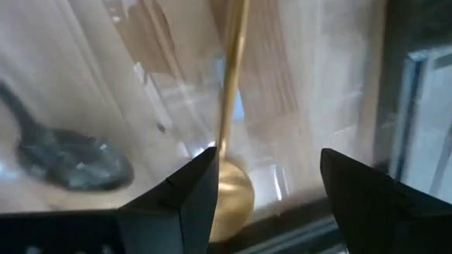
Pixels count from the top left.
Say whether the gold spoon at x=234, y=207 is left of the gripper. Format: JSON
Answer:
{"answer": true}
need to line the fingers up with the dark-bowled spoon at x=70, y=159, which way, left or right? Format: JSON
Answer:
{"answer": "left"}
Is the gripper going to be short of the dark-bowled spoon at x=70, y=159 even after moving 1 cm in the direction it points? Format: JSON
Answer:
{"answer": true}
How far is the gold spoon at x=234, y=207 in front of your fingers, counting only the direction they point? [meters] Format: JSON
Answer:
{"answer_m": 0.058}
